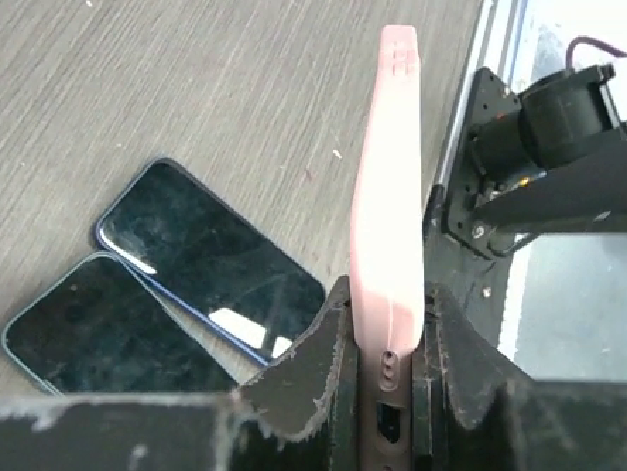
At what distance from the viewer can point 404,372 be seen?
0.10 meters

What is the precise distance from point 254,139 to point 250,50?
7.0 centimetres

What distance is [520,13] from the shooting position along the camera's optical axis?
2.240 ft

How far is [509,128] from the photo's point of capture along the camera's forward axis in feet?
1.71

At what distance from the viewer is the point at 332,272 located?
0.45m

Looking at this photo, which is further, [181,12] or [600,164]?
[181,12]

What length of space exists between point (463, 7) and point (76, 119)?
16.70 inches

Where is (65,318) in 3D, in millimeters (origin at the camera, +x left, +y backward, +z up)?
(126, -339, -43)

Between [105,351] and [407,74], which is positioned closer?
[407,74]

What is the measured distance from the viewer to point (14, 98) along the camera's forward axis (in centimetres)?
35.9

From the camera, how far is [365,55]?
521 millimetres

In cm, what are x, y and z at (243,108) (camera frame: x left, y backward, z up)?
(4.7, -44.1, 9.0)

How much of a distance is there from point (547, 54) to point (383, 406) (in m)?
0.70

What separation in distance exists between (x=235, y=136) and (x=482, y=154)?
237 mm

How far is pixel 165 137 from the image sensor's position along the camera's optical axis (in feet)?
1.32

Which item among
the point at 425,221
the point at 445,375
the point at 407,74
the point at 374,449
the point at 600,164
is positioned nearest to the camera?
the point at 445,375

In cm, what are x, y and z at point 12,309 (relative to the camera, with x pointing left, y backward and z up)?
(15.0, -33.5, -3.7)

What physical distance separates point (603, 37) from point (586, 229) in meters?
0.72

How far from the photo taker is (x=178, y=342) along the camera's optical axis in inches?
14.54

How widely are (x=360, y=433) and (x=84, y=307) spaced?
0.889ft

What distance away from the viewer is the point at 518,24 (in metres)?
0.68

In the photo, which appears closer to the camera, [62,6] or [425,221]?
[62,6]

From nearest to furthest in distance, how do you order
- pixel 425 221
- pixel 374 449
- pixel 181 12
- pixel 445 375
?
pixel 445 375
pixel 374 449
pixel 181 12
pixel 425 221
